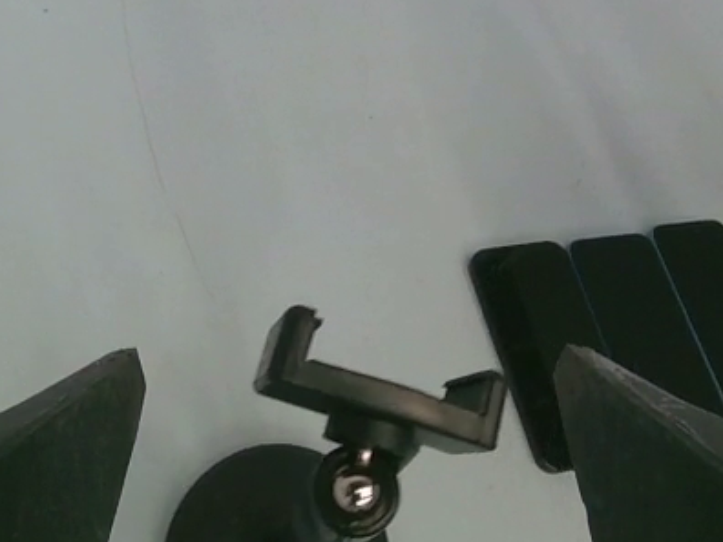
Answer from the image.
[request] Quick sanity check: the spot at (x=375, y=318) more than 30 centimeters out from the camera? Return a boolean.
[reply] True
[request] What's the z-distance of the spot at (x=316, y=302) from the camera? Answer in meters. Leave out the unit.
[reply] 0.43
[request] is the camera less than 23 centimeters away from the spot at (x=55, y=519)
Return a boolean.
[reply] True
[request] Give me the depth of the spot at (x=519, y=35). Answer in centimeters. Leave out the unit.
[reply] 60
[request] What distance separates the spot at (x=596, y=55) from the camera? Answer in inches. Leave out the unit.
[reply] 24
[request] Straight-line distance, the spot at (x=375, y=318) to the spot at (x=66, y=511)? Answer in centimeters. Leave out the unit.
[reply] 33
